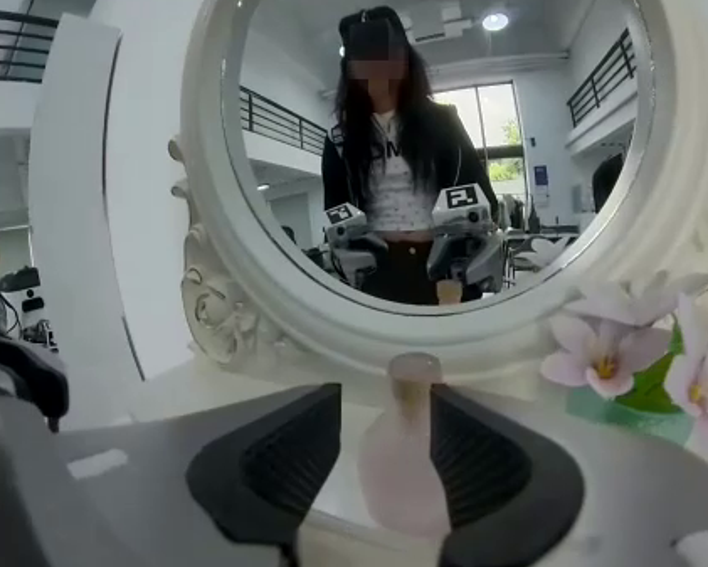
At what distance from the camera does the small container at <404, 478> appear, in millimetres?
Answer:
172
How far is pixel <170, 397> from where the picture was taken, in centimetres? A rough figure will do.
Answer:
29
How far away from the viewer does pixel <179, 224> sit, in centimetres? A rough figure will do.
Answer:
35
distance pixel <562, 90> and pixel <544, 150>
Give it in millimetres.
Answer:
1431
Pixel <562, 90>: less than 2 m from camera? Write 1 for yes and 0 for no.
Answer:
0
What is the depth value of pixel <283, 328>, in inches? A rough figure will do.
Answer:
10
